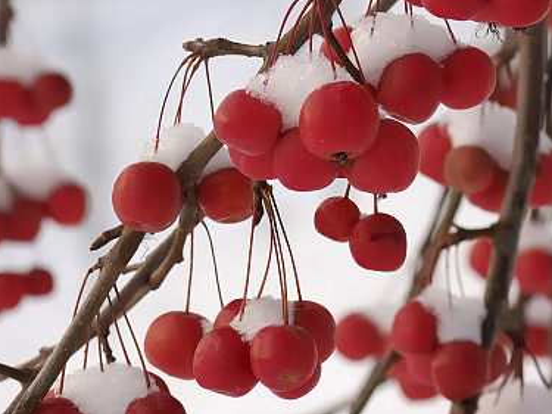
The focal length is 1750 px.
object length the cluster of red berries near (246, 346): 30 millimeters
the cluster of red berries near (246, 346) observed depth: 274 millimeters
